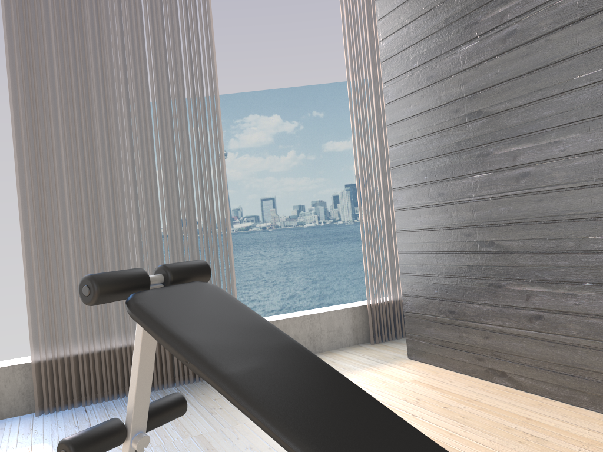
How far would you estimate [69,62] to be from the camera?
9.13 ft

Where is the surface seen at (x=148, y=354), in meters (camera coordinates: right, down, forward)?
(-0.46, 0.38, 1.56)

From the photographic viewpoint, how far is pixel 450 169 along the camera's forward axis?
2.66 m

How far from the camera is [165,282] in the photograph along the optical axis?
5.09 feet

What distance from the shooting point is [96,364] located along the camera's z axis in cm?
277

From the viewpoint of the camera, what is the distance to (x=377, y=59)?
369cm

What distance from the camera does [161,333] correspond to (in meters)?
1.27

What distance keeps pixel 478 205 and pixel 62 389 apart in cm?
229

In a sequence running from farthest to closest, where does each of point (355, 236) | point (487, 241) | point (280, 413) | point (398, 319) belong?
point (355, 236) → point (398, 319) → point (487, 241) → point (280, 413)

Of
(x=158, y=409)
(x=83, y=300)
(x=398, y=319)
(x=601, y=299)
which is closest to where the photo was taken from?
(x=83, y=300)

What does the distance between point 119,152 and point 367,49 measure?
6.03 feet

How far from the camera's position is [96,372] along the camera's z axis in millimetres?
2765

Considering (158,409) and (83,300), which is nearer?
(83,300)

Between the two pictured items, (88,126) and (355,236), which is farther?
(355,236)

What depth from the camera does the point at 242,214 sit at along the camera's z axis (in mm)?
32631

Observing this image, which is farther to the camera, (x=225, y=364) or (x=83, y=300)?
(x=83, y=300)

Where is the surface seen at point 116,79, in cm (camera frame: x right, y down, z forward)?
(-102, -81, 288)

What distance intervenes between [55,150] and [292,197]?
2976 centimetres

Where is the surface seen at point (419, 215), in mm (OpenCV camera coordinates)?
(657, -61, 2908)

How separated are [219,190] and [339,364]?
1258 mm

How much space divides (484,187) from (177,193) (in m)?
1.67

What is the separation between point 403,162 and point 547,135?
3.12 feet

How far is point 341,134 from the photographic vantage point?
32290 millimetres
